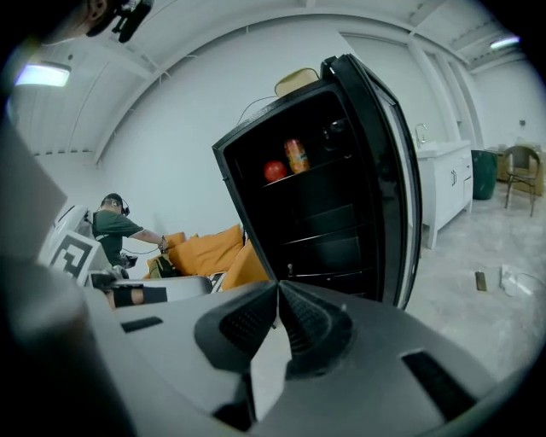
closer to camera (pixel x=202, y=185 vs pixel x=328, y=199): pixel x=328, y=199
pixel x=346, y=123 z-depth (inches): 8.3
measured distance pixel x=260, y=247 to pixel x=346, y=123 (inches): 15.1
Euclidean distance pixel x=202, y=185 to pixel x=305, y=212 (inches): 38.1
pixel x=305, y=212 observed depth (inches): 23.3
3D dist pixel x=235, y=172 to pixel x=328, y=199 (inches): 15.6
